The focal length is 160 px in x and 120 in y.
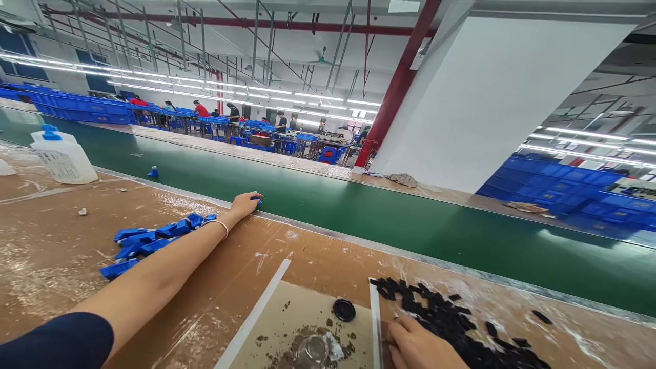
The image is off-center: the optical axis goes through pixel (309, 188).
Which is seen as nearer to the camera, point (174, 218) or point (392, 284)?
point (392, 284)

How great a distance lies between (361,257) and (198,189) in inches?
29.73

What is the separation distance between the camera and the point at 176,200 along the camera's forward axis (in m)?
0.506

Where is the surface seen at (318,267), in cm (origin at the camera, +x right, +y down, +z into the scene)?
(1.9, 21.8, 33.9)

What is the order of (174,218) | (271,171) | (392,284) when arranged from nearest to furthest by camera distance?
(392,284), (174,218), (271,171)

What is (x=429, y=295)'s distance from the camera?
0.312 meters

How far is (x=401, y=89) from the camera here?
62.40 inches

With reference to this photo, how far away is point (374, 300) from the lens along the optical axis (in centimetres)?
29.1

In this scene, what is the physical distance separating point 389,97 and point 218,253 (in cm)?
201.2

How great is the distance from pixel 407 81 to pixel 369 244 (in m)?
2.134

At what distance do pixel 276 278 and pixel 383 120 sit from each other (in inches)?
79.89

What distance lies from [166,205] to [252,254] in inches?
13.45

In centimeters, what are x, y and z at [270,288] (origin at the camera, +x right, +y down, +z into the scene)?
(-6.8, 22.9, 28.0)

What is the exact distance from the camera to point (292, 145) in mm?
5525

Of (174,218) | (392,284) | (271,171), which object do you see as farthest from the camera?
(271,171)

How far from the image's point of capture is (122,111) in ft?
5.837

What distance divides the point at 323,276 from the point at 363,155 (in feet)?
6.130

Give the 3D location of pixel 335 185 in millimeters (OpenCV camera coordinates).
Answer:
(182, -23, 1122)

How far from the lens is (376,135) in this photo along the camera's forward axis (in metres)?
1.819

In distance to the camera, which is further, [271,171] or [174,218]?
[271,171]

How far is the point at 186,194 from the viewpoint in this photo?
1.831 ft

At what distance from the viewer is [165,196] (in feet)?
1.716

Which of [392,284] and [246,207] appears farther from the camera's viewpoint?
[246,207]
